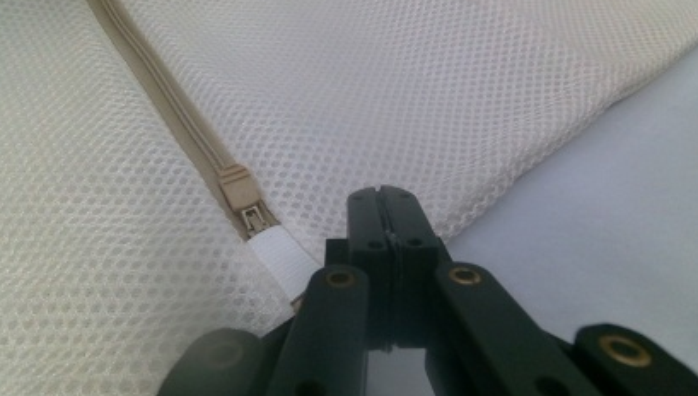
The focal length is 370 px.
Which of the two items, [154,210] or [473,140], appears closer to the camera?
[154,210]

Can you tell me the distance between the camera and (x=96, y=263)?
101mm

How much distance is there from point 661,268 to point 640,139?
6.7cm

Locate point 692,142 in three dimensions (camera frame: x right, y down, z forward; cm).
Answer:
(15.8, -2.6, 17.1)

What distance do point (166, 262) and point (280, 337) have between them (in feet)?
0.193

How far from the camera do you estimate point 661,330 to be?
4.91 inches

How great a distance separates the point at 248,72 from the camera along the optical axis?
0.179 metres

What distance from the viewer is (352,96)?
171 mm

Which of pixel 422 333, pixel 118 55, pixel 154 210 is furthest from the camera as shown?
pixel 118 55

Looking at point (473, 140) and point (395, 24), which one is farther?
point (395, 24)

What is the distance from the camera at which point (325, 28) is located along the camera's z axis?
0.200 metres

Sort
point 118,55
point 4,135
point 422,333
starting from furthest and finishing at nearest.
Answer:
point 118,55 → point 4,135 → point 422,333

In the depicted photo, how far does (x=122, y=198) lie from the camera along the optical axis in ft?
0.394

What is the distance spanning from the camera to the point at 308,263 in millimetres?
105

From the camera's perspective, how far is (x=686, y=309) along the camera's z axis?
12.9 cm

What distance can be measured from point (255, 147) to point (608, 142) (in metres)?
0.158

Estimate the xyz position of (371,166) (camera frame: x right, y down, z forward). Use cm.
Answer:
(0.8, -1.2, 14.2)

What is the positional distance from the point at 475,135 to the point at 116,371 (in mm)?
145

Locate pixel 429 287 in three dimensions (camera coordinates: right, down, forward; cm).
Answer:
(1.6, 1.8, 7.3)

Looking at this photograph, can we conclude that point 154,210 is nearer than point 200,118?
Yes

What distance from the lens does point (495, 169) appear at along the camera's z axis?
0.458 feet

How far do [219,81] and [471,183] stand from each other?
0.403 feet

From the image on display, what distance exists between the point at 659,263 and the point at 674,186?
0.041 metres
